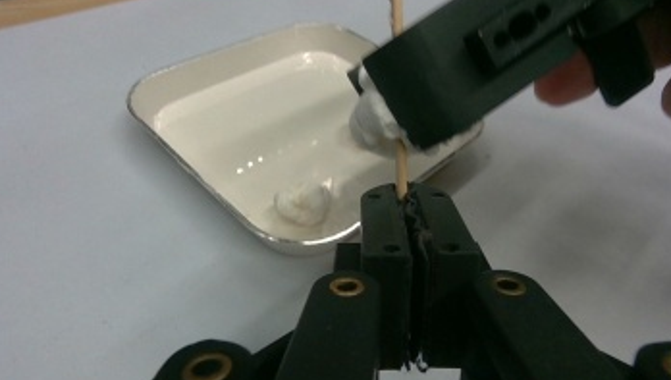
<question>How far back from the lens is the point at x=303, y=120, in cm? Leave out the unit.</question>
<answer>24.6</answer>
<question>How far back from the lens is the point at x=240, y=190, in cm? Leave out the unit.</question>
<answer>20.7</answer>
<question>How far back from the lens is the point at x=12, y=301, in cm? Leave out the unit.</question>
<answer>16.4</answer>
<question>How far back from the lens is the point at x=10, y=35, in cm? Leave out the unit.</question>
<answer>29.6</answer>
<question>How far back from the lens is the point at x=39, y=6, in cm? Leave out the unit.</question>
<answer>35.8</answer>
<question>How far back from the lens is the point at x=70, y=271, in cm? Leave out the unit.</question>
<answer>17.4</answer>
